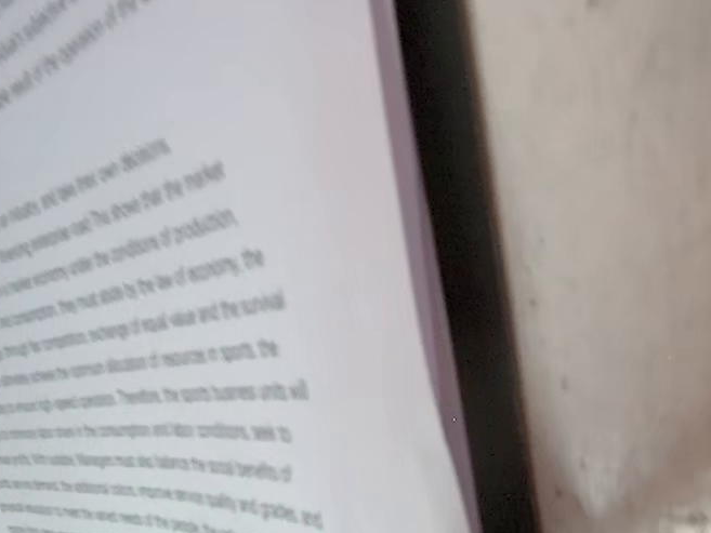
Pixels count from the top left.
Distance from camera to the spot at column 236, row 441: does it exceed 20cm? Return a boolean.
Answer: false
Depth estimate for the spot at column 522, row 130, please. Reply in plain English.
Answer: Looks like 7.9cm.
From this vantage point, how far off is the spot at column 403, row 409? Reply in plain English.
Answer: Somewhere near 9.8cm.
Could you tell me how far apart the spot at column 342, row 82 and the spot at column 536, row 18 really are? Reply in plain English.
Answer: approx 2.6cm
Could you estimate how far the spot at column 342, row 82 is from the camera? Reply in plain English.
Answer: About 9.2cm.
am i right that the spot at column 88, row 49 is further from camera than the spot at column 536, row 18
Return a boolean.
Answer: true
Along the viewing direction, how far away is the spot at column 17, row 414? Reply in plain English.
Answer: The depth is 18.9cm.
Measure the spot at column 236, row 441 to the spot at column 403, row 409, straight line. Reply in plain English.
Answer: roughly 3.8cm
